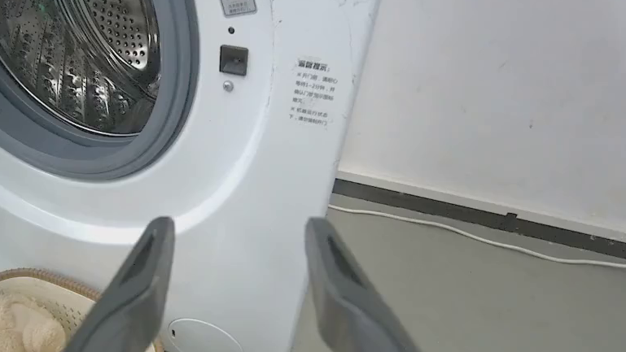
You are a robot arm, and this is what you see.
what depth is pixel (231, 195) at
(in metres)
0.361 m

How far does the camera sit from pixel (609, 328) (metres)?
0.792 m

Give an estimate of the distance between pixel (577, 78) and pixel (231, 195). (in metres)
0.692 m

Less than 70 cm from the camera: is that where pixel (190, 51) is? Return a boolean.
true

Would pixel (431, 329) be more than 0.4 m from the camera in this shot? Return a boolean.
true

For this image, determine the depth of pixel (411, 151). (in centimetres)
90.7 cm

